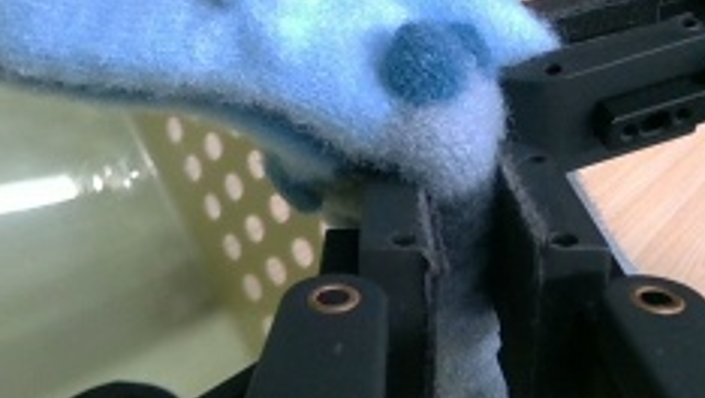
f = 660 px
- Is distance camera to point <46, 239> smaller than 100 millimeters?
- No
- Is distance camera to point <498, 278> smaller than 70 millimeters?
- No
- Is distance camera to point <697, 257> smaller than 600 millimeters?
- Yes
- Is distance camera to point <167, 49> smaller than 40 millimeters?
- No
- Is distance camera to point <224, 176> smaller than 110 millimeters?
- No
- Is distance camera to point <456, 188> smaller than 200 millimeters?
- Yes
- depth of point <549, 342>
[millimeters]
- 74 millimeters
- What distance is there between point <498, 278> and point <697, 257>? [millimeters]
- 405 millimeters
